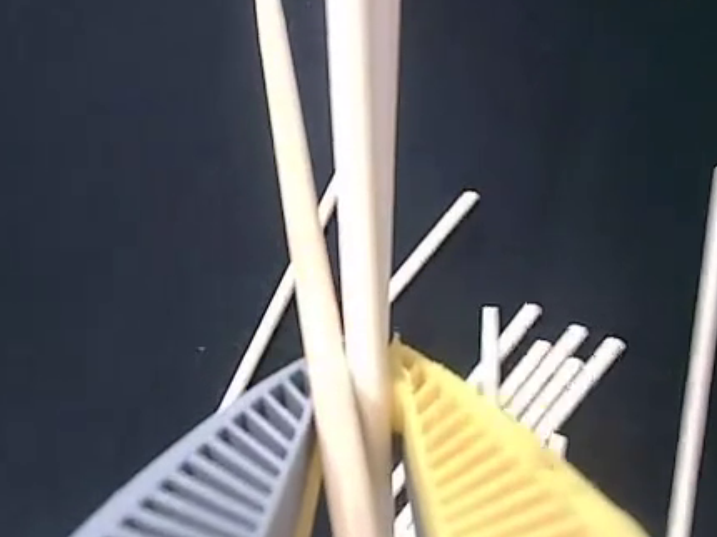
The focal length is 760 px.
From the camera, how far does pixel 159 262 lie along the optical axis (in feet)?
1.096

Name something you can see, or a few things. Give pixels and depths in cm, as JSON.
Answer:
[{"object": "loose chopsticks", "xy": [544, 362], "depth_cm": 30.1}]

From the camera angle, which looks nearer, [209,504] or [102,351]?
[209,504]

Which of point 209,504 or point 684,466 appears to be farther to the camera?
point 684,466

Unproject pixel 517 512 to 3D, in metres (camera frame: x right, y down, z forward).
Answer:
(0.020, 0.030, 0.093)

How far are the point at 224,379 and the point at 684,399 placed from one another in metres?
0.183

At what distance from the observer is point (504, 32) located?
1.140 feet

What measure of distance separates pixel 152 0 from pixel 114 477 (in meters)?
0.225

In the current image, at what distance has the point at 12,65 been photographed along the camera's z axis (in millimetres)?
372

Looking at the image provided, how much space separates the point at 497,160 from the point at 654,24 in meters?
0.099

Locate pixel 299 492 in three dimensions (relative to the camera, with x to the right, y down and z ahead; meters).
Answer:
(-0.008, 0.031, 0.108)

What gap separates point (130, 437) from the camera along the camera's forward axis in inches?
12.34

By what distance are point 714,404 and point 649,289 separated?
0.164 ft

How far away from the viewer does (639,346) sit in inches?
11.80

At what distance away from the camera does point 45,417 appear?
32.0 cm

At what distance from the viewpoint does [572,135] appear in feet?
1.079

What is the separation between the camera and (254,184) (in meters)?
0.340
